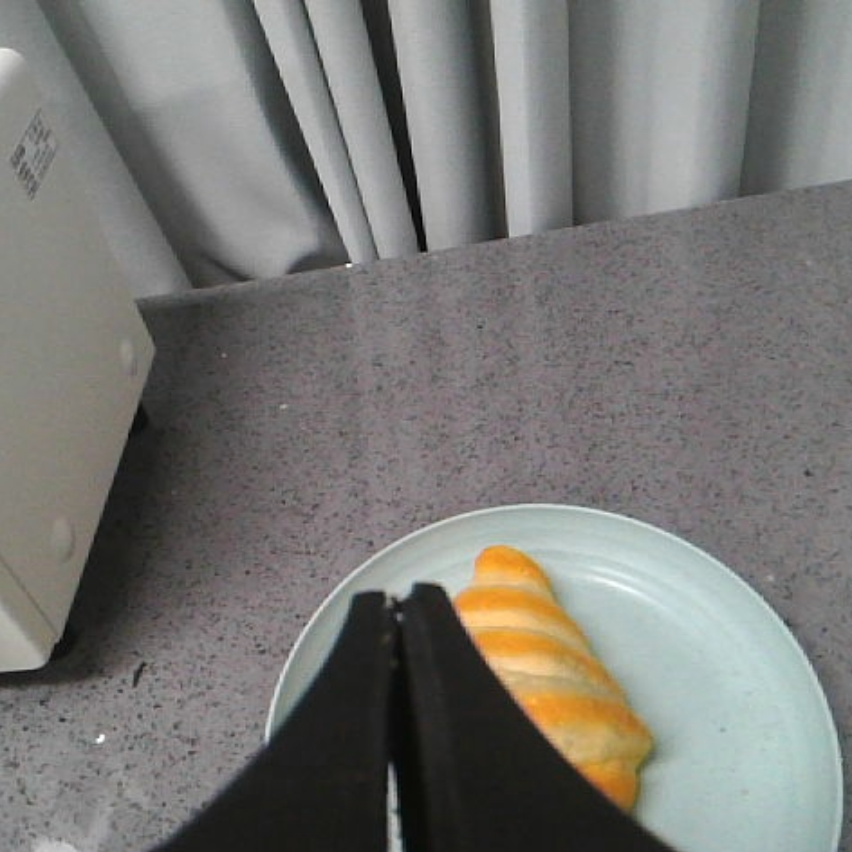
> How far would my fingertips travel in a straight line to get to the golden-orange bread? No need to be exact.
0.21 m
> Measure the gap from the fingertips to the pale green plate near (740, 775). No need to be exact.
0.25 m
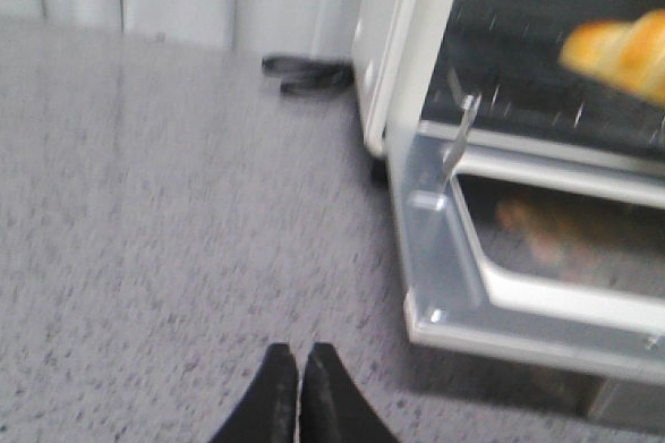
> How far would my fingertips travel in a straight line to get to the bread? No need to be exact.
0.27 m
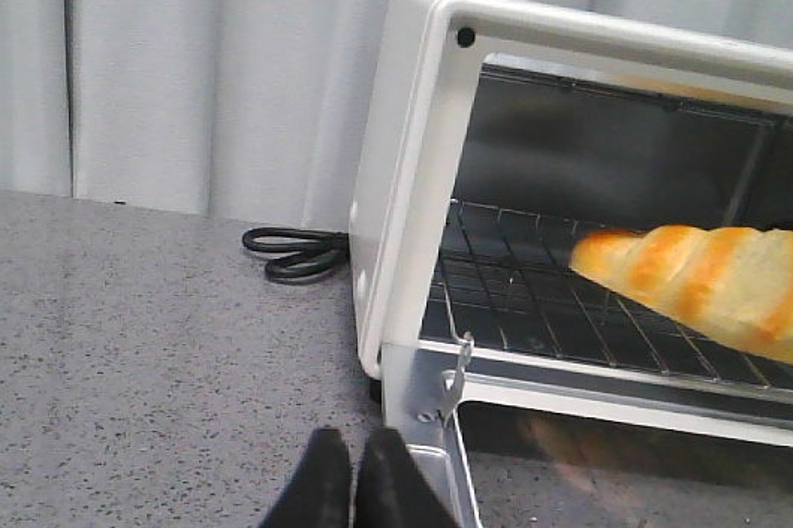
> How far would my fingertips travel in a straight line to get to the bread? No need to be exact.
0.27 m
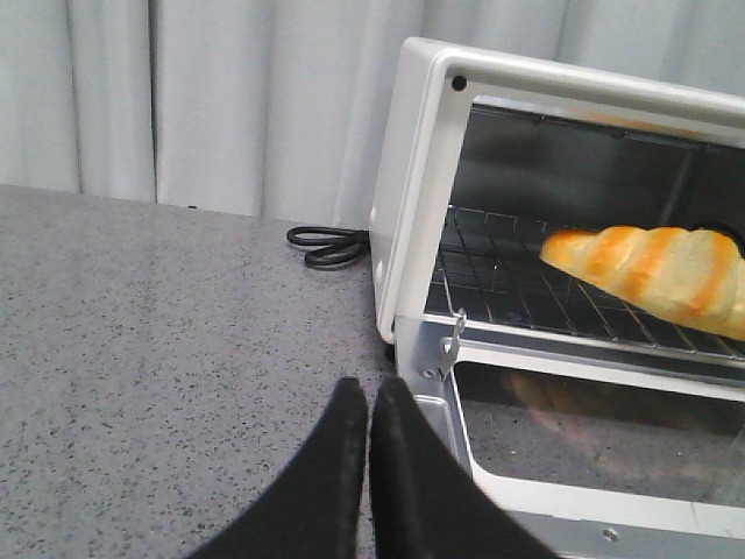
> How far would my fingertips travel in a straight line to get to the bread? No need to be exact.
0.27 m
